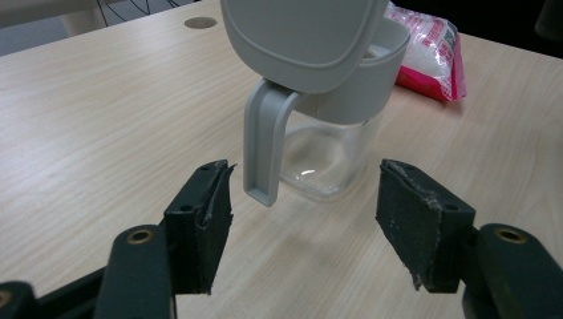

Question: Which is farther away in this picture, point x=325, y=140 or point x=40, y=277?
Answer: point x=325, y=140

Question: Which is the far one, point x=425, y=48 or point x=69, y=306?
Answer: point x=425, y=48

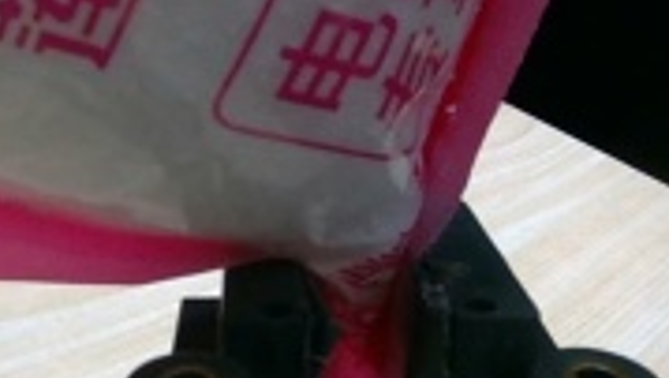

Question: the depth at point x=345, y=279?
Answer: 89 mm

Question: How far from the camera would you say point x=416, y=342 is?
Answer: 85 mm

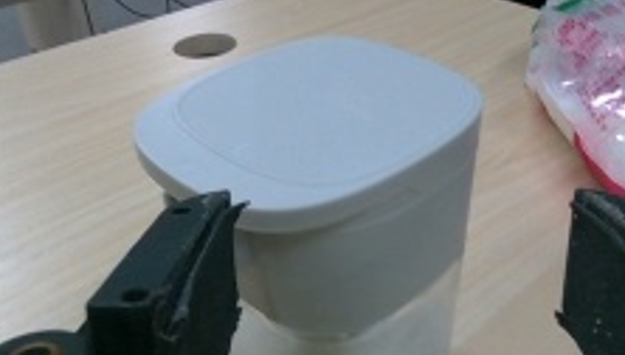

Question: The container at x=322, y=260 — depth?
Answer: 146 mm

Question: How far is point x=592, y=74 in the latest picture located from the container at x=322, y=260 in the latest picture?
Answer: 245 mm

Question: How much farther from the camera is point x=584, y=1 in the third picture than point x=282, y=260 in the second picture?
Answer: 292 mm

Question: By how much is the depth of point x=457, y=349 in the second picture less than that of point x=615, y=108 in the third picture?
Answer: 225 mm

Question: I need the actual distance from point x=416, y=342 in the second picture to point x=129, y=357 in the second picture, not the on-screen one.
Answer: 118 mm

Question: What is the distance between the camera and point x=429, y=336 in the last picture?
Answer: 190 mm

